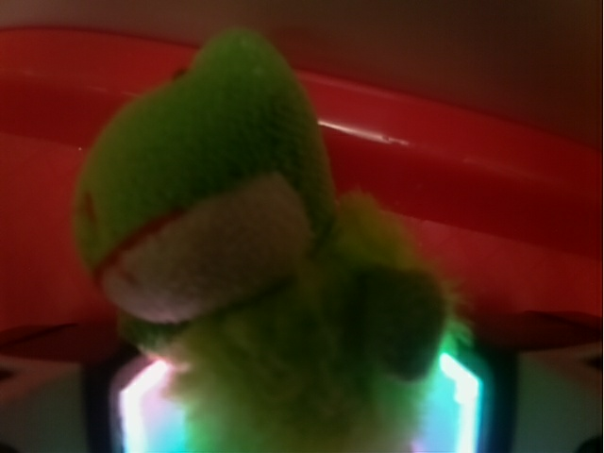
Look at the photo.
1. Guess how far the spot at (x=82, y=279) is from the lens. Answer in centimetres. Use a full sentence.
Relative to the camera, the spot at (x=82, y=279) sits at a depth of 6.8 cm.
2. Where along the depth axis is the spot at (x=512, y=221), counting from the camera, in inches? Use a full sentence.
From the viewpoint of this photo, the spot at (x=512, y=221) is 2.8 in away.
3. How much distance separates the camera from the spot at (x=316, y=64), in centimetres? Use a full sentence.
The spot at (x=316, y=64) appears at a camera distance of 7.8 cm.
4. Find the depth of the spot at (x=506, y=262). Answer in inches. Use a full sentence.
The camera sees the spot at (x=506, y=262) at a depth of 2.9 in.
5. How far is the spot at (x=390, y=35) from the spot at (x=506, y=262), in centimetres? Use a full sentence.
The real-world distance between the spot at (x=390, y=35) and the spot at (x=506, y=262) is approximately 6.4 cm.
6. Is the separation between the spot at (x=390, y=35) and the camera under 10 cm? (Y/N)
Y
